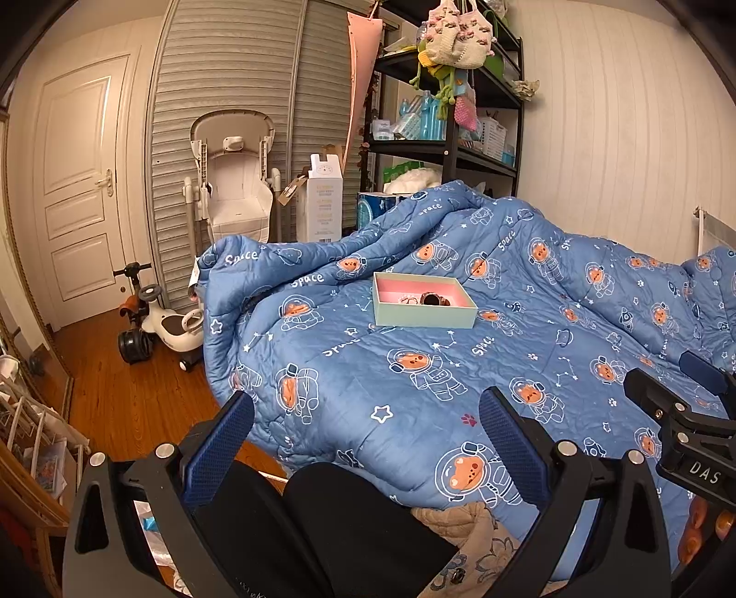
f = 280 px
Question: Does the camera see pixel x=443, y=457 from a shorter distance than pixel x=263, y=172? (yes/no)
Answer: Yes

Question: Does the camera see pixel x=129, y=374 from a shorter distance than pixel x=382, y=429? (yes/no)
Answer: No

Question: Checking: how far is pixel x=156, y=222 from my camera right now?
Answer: 1170 mm or so.

